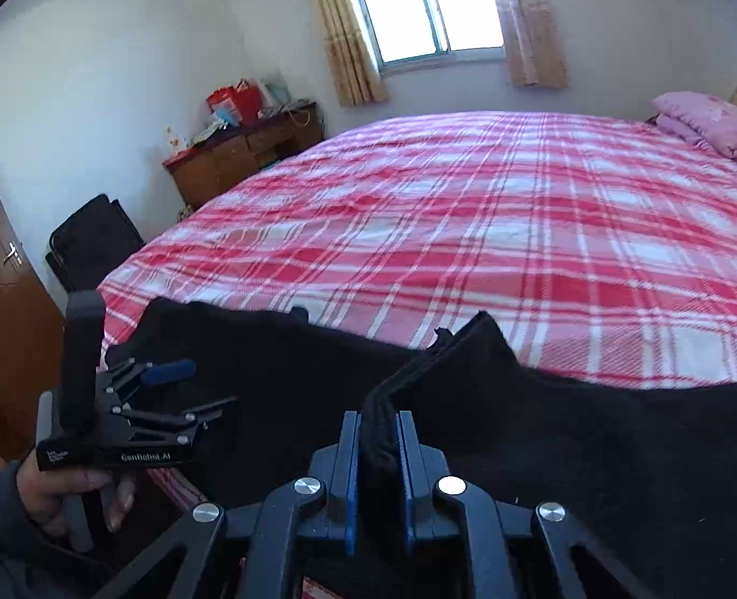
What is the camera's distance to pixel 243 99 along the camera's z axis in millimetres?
2123

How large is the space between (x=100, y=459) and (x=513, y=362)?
0.837ft

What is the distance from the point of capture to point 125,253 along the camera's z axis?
164.3cm

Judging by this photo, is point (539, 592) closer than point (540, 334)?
Yes

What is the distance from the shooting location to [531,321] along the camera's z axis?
218 millimetres

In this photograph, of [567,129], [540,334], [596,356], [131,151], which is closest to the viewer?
[596,356]

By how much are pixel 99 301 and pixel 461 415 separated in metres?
0.213

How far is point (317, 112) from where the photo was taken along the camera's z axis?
2392mm

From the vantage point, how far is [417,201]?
0.466 meters

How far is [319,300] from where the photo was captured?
31.8 centimetres

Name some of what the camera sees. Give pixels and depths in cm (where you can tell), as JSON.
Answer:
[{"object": "black chair", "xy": [91, 241]}, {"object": "pants", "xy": [612, 473], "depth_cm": 10.4}, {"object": "wooden desk", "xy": [246, 150], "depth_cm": 191.8}]

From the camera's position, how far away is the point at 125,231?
167.2 cm

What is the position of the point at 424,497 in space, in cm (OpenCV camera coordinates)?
(1.3, 4.7, 6.8)

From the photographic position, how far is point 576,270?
0.248 meters

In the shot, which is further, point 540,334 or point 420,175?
point 420,175

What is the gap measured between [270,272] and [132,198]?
2.142 meters

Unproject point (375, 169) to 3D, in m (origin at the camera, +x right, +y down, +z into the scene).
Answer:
(0.015, -0.275, 0.666)

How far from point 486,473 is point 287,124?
8.461 ft
